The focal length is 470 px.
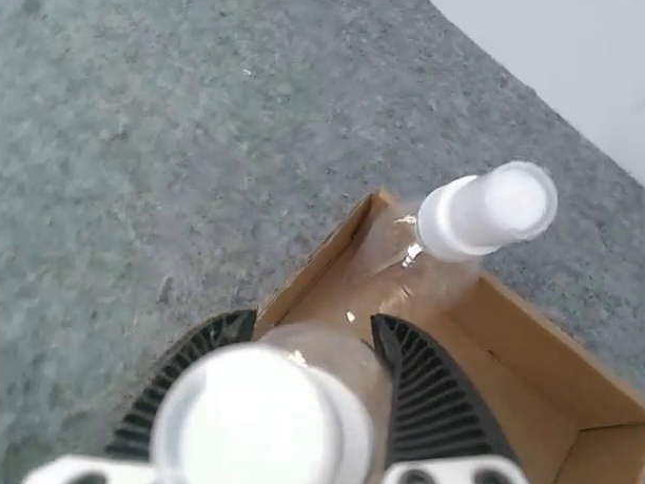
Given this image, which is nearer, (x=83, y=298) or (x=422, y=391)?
(x=422, y=391)

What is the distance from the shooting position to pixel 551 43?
360 mm

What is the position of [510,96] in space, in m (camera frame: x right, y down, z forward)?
(0.157, -0.121, 0.393)

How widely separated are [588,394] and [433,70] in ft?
0.877

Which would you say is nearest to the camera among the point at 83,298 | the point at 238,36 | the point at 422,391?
the point at 422,391

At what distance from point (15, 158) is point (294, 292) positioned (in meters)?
0.187

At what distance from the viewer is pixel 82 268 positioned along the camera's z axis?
0.271 metres

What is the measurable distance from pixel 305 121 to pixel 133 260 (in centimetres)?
15.5

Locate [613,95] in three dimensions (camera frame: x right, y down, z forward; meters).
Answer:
(0.217, -0.109, 0.350)

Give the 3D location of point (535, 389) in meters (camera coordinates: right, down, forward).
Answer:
(0.131, 0.091, 0.290)

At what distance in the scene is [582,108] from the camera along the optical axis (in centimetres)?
37.3

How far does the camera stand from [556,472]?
0.275 metres

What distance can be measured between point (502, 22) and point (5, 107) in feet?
1.188

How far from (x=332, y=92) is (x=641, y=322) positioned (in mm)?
280

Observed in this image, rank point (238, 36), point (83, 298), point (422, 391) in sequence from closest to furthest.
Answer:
point (422, 391), point (83, 298), point (238, 36)

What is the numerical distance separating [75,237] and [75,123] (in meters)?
0.080

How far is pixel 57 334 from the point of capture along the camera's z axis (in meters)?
0.256

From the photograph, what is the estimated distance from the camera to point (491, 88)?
39.5 cm

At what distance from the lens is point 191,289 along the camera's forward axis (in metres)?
0.278

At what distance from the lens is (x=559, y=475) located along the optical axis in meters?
0.273

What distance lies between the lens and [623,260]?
0.350 m

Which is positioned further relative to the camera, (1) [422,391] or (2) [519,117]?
(2) [519,117]
